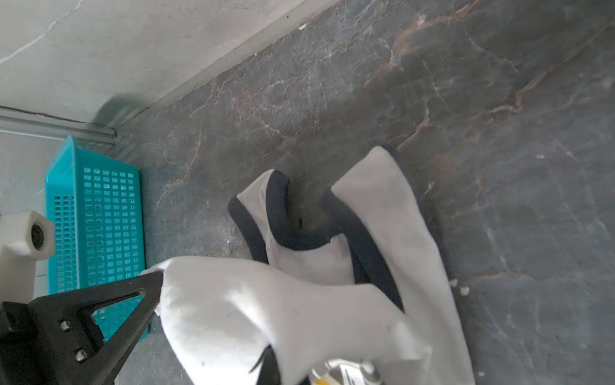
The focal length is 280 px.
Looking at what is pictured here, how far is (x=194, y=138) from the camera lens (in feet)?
1.239

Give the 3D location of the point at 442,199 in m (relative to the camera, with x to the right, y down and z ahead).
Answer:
(0.088, 0.005, 0.190)

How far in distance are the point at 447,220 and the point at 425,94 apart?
8.1 centimetres

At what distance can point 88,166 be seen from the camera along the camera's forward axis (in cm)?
41.1

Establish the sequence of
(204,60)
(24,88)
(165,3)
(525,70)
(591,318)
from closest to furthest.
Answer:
(591,318)
(525,70)
(165,3)
(204,60)
(24,88)

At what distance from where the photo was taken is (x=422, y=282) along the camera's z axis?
186mm

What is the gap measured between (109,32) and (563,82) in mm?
404

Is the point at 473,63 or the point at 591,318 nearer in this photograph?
the point at 591,318

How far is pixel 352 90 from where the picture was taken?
0.233 meters

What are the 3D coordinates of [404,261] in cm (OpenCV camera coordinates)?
(6.5, 4.4, 19.1)

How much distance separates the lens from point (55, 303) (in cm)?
16.7

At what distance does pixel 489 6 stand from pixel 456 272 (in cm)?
15.2

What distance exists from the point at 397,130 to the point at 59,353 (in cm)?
25.7

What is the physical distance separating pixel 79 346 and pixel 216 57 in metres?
0.313

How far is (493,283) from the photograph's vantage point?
17.1 centimetres

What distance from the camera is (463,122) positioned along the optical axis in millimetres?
184

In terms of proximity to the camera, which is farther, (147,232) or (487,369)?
(147,232)

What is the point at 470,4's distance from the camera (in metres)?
0.184

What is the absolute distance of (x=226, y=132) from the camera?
0.334 m

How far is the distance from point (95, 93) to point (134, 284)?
15.48 inches

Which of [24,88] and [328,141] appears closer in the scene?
[328,141]

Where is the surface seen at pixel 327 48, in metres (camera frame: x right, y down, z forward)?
(0.016, -0.116, 0.249)

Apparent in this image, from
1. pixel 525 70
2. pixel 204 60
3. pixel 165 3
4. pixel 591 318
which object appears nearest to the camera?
pixel 591 318
